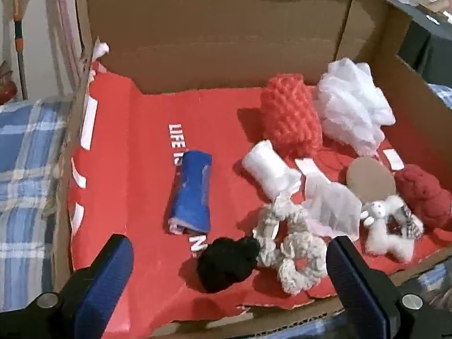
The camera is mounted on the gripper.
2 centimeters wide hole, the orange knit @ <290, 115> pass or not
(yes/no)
No.
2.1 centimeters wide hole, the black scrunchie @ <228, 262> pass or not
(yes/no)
No.
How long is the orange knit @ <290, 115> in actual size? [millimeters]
It's about 79 millimeters long.
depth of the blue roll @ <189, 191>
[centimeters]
About 22.0 centimeters from the camera.
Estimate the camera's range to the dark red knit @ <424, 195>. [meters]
0.230 meters.
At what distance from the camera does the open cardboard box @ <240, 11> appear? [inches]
Somewhere near 10.8 inches.
